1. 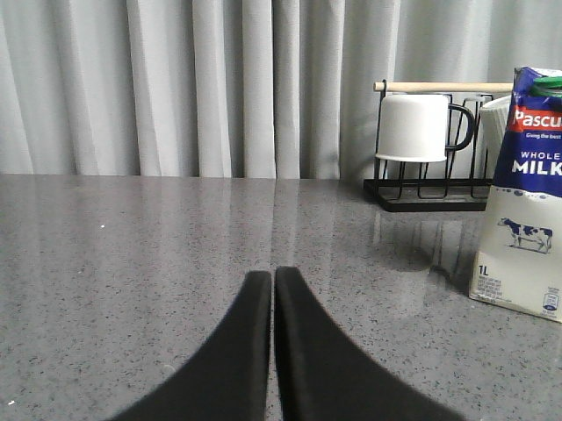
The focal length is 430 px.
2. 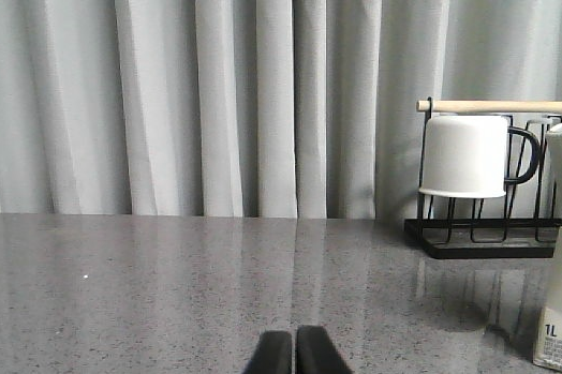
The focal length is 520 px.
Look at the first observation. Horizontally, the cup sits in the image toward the right.
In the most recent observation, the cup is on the right.
